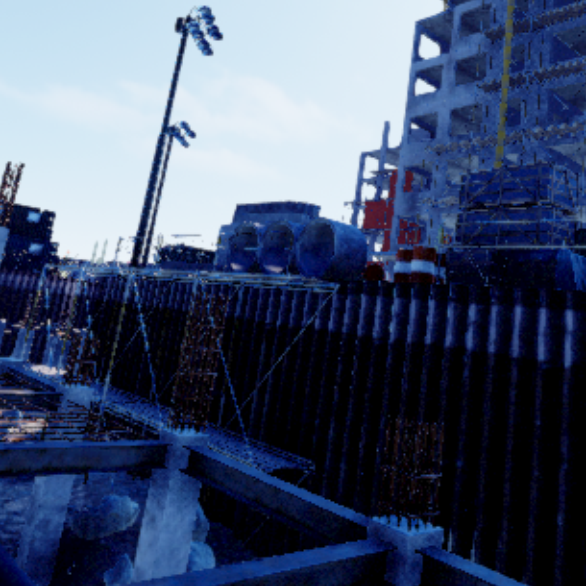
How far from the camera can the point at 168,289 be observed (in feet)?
71.2

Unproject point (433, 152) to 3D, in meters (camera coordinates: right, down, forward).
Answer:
(10.52, -10.53, 44.02)

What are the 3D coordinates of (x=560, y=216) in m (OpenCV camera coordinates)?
(5.52, -1.59, 12.11)

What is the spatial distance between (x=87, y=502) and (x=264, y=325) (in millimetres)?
6631

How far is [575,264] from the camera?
12.0 metres

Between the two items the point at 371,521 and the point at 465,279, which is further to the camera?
the point at 465,279

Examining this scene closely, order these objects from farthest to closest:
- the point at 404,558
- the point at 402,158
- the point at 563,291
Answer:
the point at 402,158, the point at 563,291, the point at 404,558

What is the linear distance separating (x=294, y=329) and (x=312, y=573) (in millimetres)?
9717

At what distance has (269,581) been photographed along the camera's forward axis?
20.7 feet

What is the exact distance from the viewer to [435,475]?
7413 mm

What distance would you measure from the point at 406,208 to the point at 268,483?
38.4m

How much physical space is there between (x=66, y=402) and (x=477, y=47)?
1515 inches

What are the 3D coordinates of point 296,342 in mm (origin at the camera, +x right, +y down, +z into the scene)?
(170, 1126, 16155)

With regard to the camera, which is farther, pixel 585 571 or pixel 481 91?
pixel 481 91

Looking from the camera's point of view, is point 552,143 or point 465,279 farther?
point 552,143

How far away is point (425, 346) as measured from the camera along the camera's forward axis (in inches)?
505

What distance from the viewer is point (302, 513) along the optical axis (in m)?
8.85

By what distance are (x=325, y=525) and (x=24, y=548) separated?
30.2 ft

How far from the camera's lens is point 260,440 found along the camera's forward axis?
16515 mm

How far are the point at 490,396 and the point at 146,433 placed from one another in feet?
42.0

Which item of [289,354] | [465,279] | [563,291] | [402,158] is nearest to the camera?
[563,291]

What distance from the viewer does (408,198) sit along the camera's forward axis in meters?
45.4

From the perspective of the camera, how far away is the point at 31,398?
582 inches
